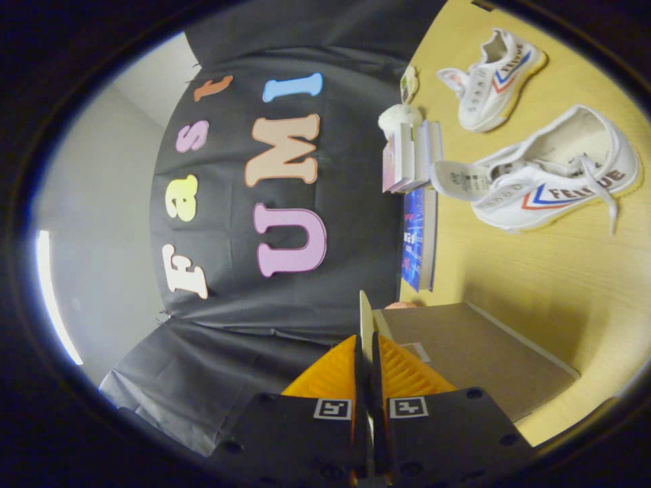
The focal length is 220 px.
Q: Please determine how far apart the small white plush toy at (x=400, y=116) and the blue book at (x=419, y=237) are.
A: 381 millimeters or so.
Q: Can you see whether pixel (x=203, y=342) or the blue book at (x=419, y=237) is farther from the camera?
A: Looks like pixel (x=203, y=342).
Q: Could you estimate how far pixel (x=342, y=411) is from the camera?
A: 55 millimeters from the camera.
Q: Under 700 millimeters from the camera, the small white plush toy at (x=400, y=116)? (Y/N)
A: Y.
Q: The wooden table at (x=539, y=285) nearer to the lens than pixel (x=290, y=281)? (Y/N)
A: Y.
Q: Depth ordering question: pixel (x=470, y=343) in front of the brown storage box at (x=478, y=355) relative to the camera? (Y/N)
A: N.
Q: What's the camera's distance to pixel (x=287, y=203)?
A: Depth: 875 millimeters.
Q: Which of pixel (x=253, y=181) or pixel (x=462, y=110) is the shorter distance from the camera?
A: Pixel (x=462, y=110) is closest.
